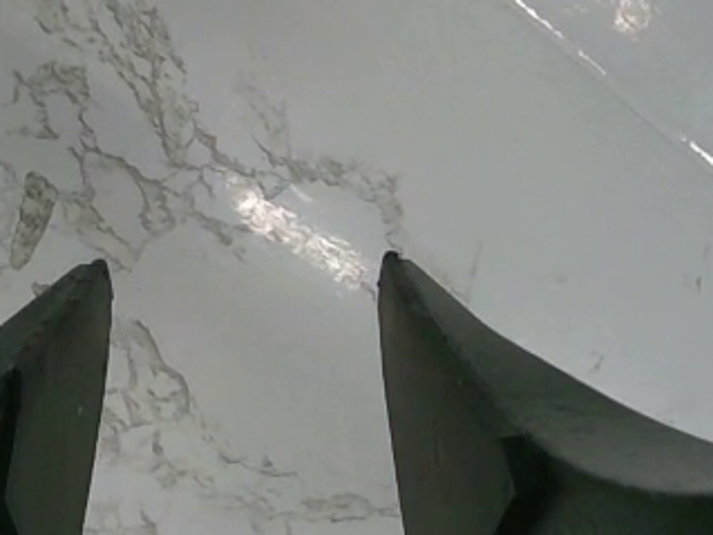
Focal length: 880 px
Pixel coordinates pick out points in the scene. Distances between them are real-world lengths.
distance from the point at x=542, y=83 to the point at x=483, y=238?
around 1.8 inches
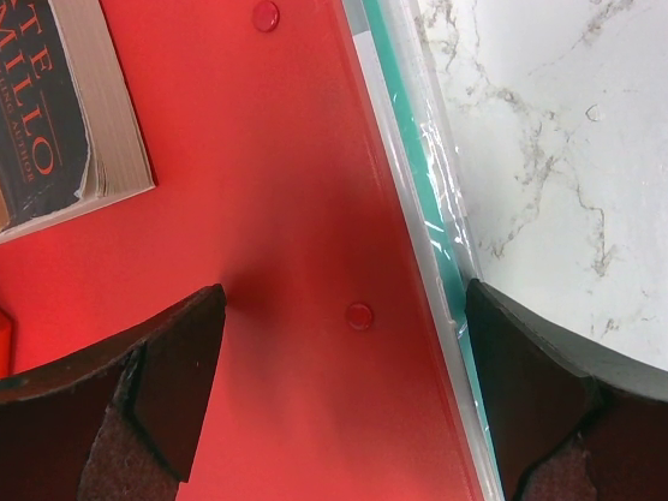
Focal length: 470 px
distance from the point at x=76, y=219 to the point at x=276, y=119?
around 3.7 inches
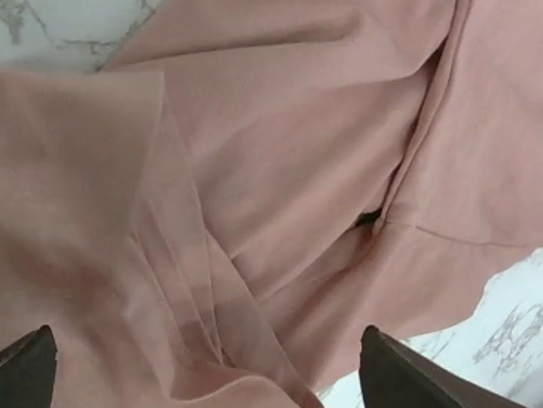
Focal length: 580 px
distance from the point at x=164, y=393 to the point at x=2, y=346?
around 2.2 inches
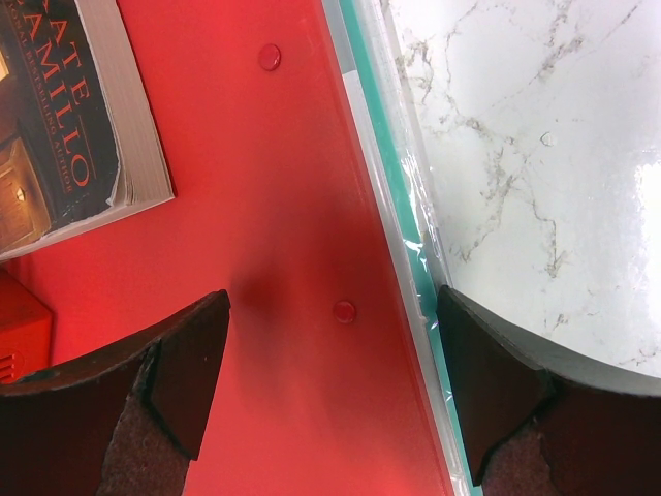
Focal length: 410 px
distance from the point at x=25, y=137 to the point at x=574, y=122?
around 8.5 inches
